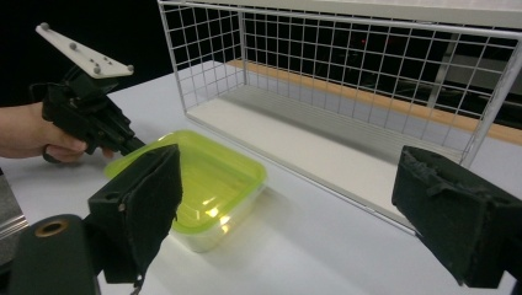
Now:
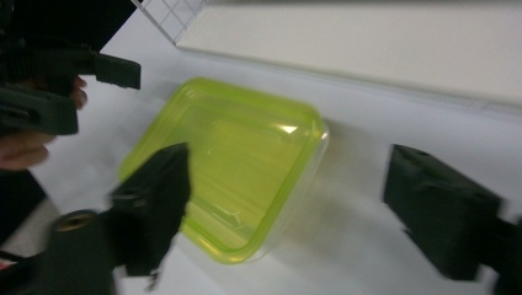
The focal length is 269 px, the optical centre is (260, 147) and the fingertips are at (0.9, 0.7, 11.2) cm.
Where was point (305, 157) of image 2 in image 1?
[249, 190]
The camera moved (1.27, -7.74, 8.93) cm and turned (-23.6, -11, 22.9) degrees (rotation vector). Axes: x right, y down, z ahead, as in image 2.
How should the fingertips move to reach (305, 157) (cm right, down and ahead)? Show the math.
In image 1: (249, 190)
Lens distortion: small
Corrected for the turn = (249, 190) rotated by (23.6, 11, -22.9) degrees = (296, 70)
Parallax in y = 70 - 157 = -87 px
Pixels from centre = 70 - 147 = -77 px
Depth = (focal length * move down - pixels from centre * move ahead) / parallax = (269 * (-7.74) - (-77) * 8.93) / (-87) = (-2082.06 - (-687.61)) / (-87) = -1394.45 / (-87) = 16.0 cm
Right of the camera = (x - centre x) * depth / focal length = (305 - 260) * 16.0 / 269 = 2.7 cm
Down from the camera = (y - centre y) * depth / focal length = (157 - 147) * 16.0 / 269 = 0.6 cm
Offset = (right, down, depth) - fingertips = (2.7, 0.6, 16.0) - (0.9, 0.7, 11.2) = (1.8, -0.1, 4.8) cm
Would the fingertips close on that exact spot? no
